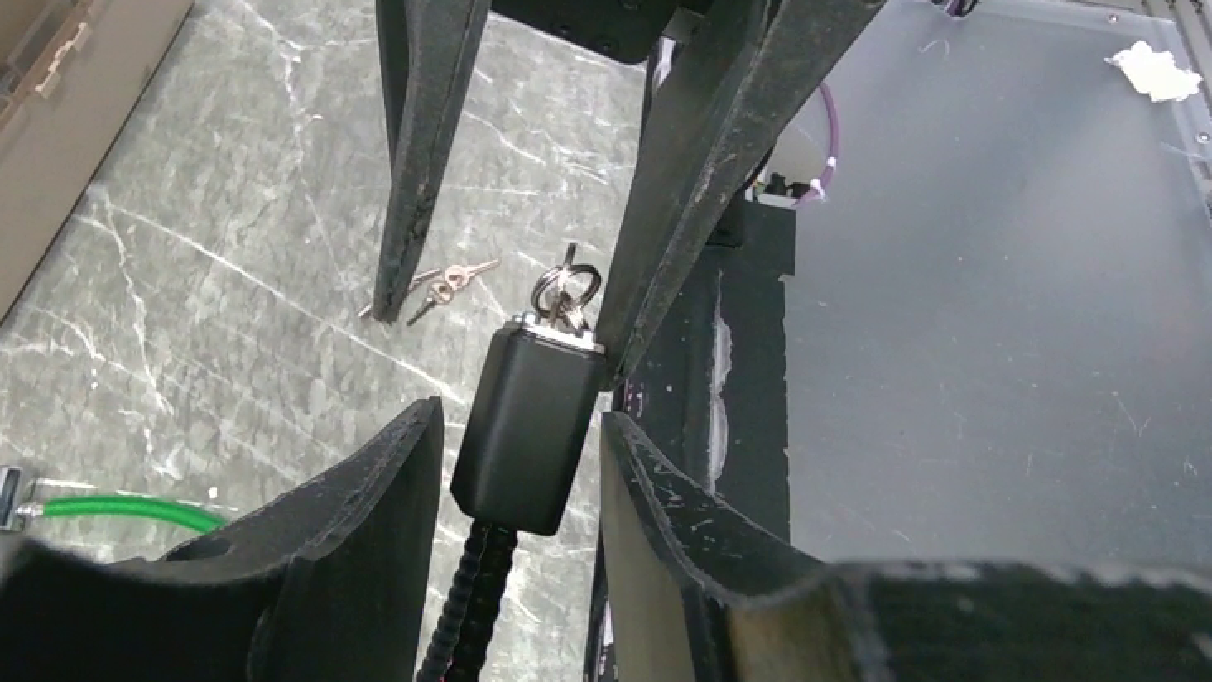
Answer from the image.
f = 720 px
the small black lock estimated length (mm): 33
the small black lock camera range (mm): 117
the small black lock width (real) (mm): 19
